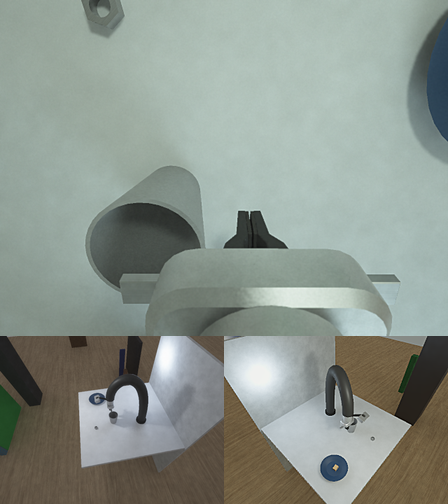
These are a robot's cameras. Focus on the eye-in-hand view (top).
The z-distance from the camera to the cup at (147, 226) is 243 mm.
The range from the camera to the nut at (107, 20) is 205 mm.
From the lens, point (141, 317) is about 323 mm away.
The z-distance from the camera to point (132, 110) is 241 mm.
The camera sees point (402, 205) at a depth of 274 mm.
